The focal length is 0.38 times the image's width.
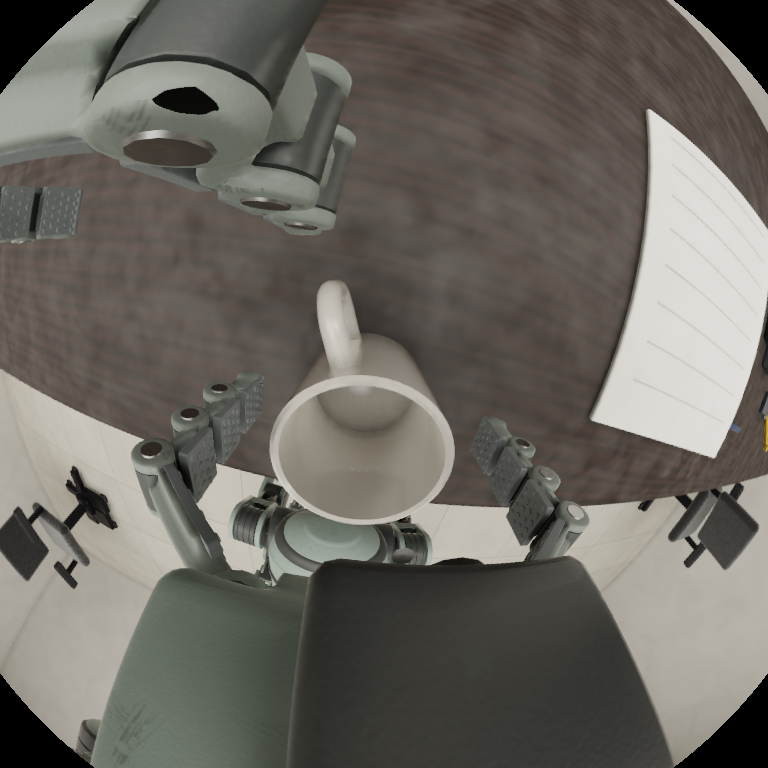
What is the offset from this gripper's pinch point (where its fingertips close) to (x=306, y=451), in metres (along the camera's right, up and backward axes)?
(-0.038, -0.022, -0.008)

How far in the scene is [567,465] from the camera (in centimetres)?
24.7

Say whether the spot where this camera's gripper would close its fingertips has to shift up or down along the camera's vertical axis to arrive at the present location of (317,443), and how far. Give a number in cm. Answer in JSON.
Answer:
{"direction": "down", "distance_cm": 2.1}

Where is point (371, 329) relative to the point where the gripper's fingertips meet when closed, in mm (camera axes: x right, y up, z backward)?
(-3, 52, -42)

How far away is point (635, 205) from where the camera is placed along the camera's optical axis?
15.1 cm

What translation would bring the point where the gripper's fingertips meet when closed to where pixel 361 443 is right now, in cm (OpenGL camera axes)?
(-1.0, -2.6, -5.1)

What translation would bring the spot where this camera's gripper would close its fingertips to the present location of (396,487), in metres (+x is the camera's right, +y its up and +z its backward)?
(0.012, -0.041, -0.004)

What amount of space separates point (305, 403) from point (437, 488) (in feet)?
0.300

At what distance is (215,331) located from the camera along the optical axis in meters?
0.186

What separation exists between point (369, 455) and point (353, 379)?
9.4 cm

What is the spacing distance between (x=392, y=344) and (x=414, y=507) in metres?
0.094

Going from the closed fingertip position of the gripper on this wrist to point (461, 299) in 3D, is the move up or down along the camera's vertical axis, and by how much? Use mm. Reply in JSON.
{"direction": "up", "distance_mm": 73}

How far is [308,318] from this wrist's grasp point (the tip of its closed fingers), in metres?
0.084

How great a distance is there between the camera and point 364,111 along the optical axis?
13.2 centimetres

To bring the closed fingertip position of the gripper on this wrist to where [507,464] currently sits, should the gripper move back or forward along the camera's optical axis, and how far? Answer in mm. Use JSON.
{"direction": "back", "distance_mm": 30}

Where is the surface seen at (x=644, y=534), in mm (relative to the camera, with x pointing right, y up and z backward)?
(2553, -1475, -1740)

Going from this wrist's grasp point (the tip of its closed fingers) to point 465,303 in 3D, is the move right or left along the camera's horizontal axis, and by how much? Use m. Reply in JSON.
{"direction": "right", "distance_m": 0.061}

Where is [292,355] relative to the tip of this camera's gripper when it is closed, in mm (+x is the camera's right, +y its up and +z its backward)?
(-59, 36, -47)

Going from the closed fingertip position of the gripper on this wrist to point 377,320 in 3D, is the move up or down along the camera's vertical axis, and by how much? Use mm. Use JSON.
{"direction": "up", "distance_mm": 58}

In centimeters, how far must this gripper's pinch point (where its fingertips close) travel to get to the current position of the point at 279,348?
9.1
